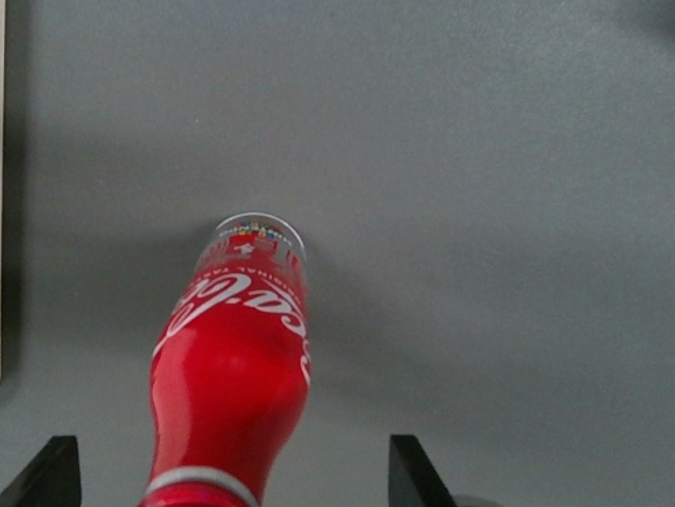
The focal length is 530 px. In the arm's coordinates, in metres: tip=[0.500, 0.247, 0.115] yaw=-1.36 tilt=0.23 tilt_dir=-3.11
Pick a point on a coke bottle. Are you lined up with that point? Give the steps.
Coke bottle: pixel (230, 380)
Spot straight below the gripper: (253, 280)
Gap right in the image ~ 0.002 m
Gap up in the image ~ 0.025 m, after correcting for the viewing angle (in raw pixels, the point is below the landing spot)
Image right, in the arm's axes = (cos(yaw), sin(yaw)) = (cos(-1.36), sin(-1.36)) = (0.209, -0.978)
Image up, in the arm's axes = (-sin(yaw), cos(yaw)) = (0.978, 0.209)
Move = gap right * image right + gap up * image up = 0.002 * (0.209, -0.978) + 0.025 * (0.978, 0.209) = (0.025, 0.003) m
Target = tip + move = (0.500, 0.247) + (0.025, 0.003) = (0.525, 0.250) m
Length of the move = sqrt(0.025**2 + 0.003**2) = 0.025 m
Lined up (within 0.02 m)? 0.025 >= 0.02, so no
